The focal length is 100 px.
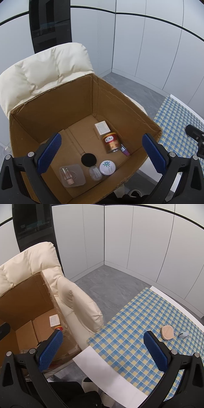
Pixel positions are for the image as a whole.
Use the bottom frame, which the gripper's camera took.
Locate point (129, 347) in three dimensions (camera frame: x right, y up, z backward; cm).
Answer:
(9.5, -14.4, -30.2)

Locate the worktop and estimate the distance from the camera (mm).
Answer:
(126, 345), 308 mm

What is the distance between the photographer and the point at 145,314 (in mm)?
386

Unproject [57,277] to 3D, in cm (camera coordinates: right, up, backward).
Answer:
(-23.4, 15.1, -45.7)

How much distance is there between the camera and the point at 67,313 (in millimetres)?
452

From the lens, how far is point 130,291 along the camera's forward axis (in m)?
1.14

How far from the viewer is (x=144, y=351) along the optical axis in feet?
0.95

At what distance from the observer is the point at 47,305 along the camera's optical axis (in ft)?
1.35

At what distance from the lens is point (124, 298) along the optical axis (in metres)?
1.07

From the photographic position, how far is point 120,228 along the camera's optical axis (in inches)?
36.80

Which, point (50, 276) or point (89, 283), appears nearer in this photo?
point (50, 276)

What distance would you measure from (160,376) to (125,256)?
1351 mm

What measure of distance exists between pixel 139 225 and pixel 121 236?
0.30 meters

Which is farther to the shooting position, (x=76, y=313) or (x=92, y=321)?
(x=76, y=313)

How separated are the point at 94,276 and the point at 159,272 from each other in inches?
35.36

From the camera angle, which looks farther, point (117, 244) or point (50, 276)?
point (117, 244)

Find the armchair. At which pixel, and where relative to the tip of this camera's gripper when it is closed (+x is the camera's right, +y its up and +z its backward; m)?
(78,301), offset (-0.088, 0.048, -0.228)

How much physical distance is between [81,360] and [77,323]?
18.0 cm

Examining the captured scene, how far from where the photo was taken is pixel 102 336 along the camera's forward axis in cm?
32.8
